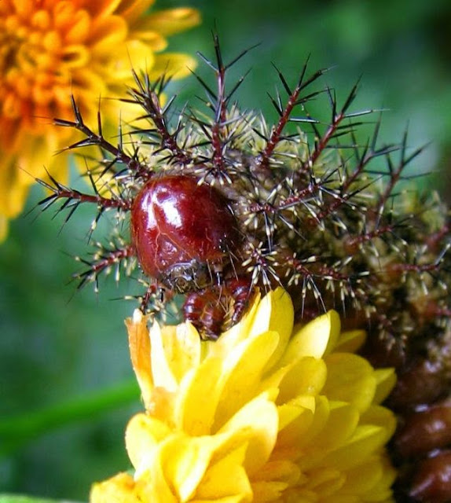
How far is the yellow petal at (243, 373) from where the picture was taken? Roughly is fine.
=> 54 mm
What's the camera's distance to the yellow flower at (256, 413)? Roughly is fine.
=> 53 mm
